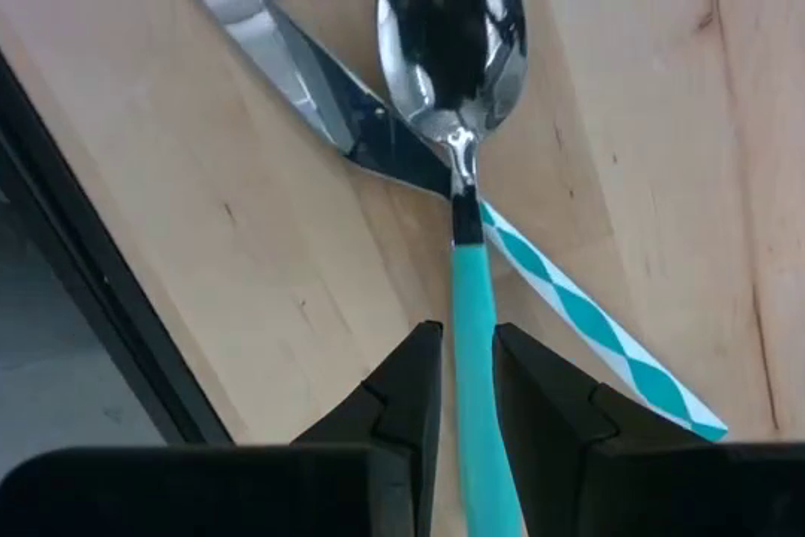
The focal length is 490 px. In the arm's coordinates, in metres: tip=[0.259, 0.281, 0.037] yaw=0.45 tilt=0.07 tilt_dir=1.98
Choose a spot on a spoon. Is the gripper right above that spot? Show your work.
Spoon: at (455, 90)
Going straight down, the gripper lands at: (470, 304)
Offset right in the picture ≈ -0.005 m
Offset up in the picture ≈ 0.057 m
Picture right, in the arm's axes = (cos(yaw), sin(yaw)) = (cos(0.45), sin(0.45)) = (0.900, 0.435)
Picture up, in the arm's axes = (-sin(yaw), cos(yaw)) = (-0.435, 0.900)
Move = offset right × picture right + offset up × picture up = -0.005 × (0.900, 0.435) + 0.057 × (-0.435, 0.900) = (-0.029, 0.049) m
Goal = tip + move = (0.259, 0.281) + (-0.029, 0.049) = (0.230, 0.330) m
Length of the move = √((-0.029)² + 0.049²) = 0.057 m
Lined up (within 0.02 m)? 0.057 ≥ 0.02, so no
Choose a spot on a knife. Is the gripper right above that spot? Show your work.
Knife: at (522, 254)
Going straight down, the gripper lands at: (470, 304)
Offset right in the picture ≈ 0.016 m
Offset up in the picture ≈ 0.012 m
Picture right, in the arm's axes = (cos(yaw), sin(yaw)) = (cos(0.45), sin(0.45)) = (0.900, 0.435)
Picture up, in the arm's axes = (-sin(yaw), cos(yaw)) = (-0.435, 0.900)
Move = offset right × picture right + offset up × picture up = 0.016 × (0.900, 0.435) + 0.012 × (-0.435, 0.900) = (0.009, 0.018) m
Goal = tip + move = (0.259, 0.281) + (0.009, 0.018) = (0.268, 0.299) m
Length of the move = √(0.009² + 0.018²) = 0.02012 m
Lined up (within 0.02 m)? 0.02012 ≥ 0.02, so no
